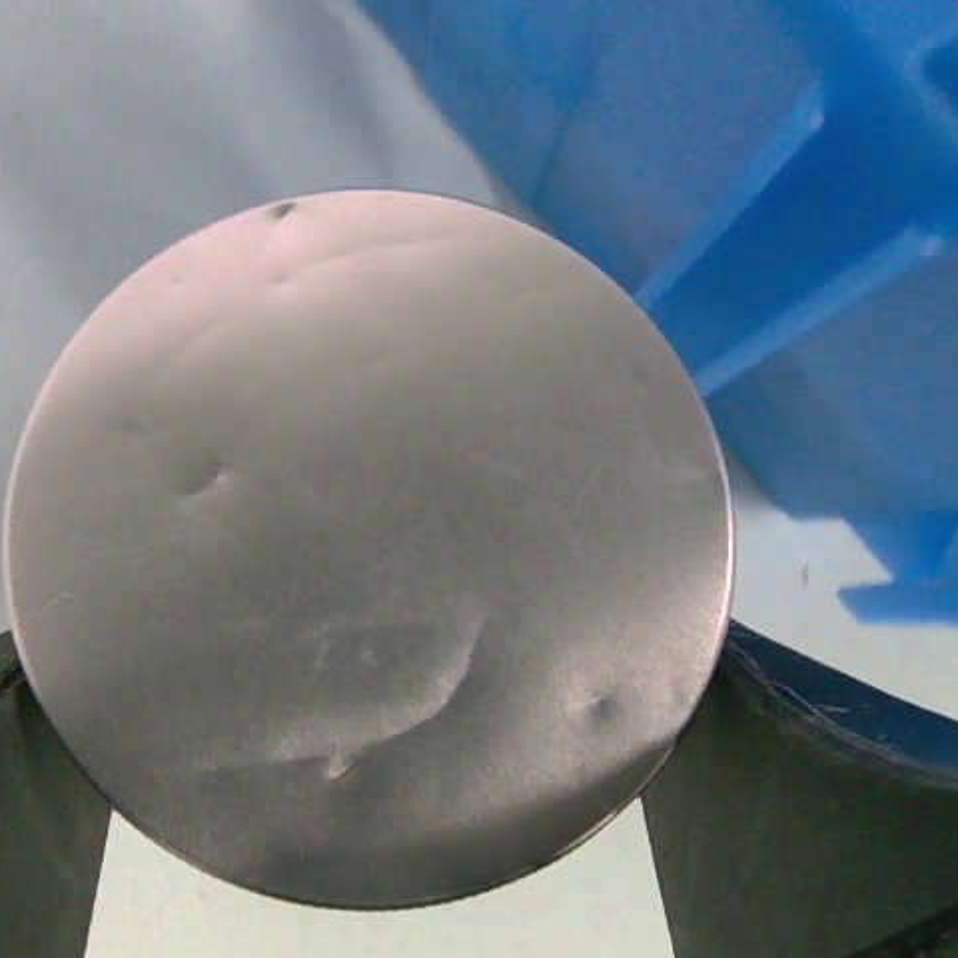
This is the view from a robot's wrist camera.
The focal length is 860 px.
**Is the width of the round metal disc at [372, 533] above 0.1 metres?**
No.

**Give the 3D distance separating the blue bin at [919, 284] and the round metal disc at [372, 533]. Use a full sentence.**
A straight line from the blue bin at [919, 284] to the round metal disc at [372, 533] would be 0.075 metres long.

